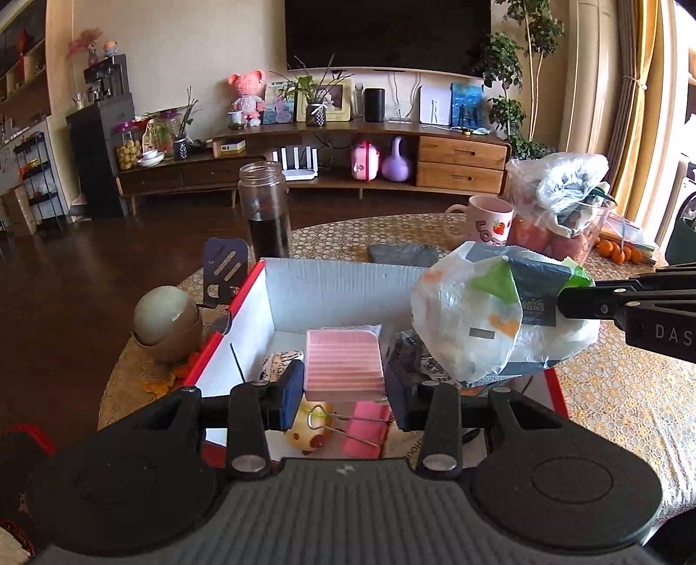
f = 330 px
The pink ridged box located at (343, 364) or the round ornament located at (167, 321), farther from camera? round ornament
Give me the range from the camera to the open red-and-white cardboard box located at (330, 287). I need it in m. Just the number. 0.344
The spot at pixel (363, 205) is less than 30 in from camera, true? No.
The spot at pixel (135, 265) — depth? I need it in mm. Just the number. 1473
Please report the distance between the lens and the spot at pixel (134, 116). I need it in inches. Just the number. 69.8
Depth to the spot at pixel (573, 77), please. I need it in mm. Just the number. 1173
